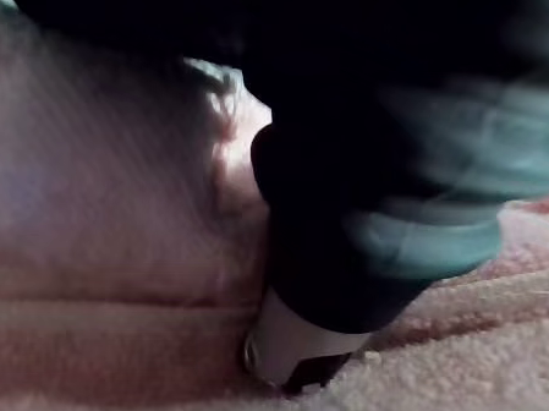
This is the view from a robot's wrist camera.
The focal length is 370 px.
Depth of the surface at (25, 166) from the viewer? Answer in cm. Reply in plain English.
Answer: The surface at (25, 166) has a depth from the camera of 10 centimeters.
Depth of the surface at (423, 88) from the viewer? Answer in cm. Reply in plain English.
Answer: The surface at (423, 88) has a depth from the camera of 6 centimeters.
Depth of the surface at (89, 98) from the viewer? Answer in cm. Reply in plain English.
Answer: The surface at (89, 98) has a depth from the camera of 10 centimeters.
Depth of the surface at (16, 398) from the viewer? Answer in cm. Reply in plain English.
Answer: The surface at (16, 398) has a depth from the camera of 10 centimeters.
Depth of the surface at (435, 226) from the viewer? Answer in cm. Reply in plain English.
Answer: The surface at (435, 226) has a depth from the camera of 7 centimeters.
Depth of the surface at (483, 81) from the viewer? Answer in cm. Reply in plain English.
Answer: The surface at (483, 81) has a depth from the camera of 6 centimeters.
